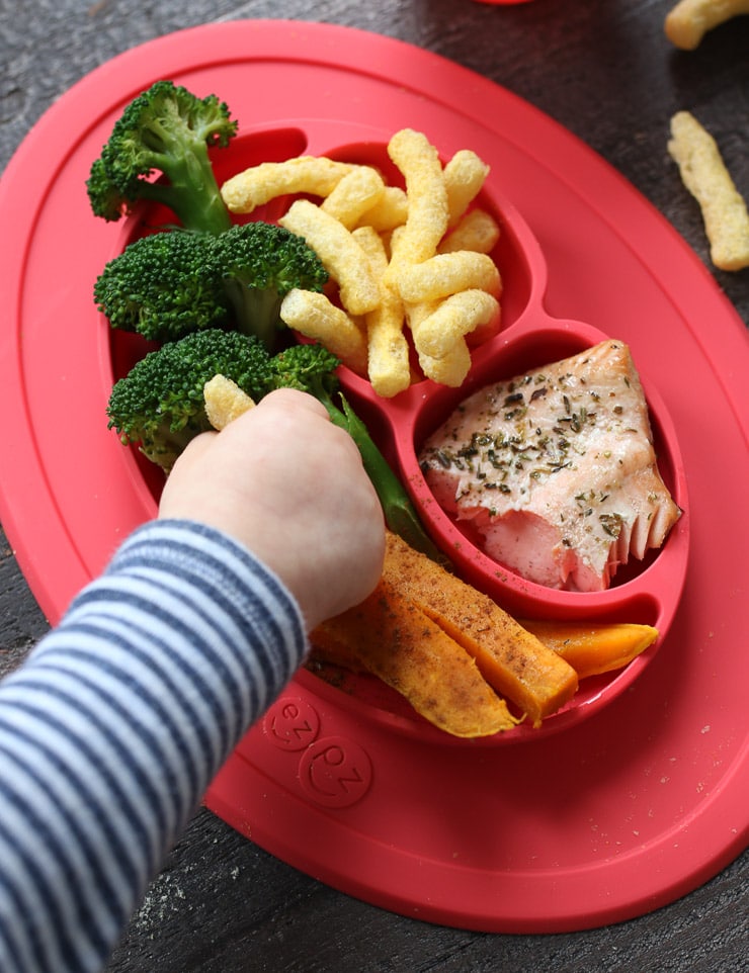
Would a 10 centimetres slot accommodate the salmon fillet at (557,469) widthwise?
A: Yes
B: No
A: Yes
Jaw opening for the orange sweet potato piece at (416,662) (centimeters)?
1.8 centimetres
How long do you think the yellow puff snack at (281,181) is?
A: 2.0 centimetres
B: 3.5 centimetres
B: 3.5 centimetres
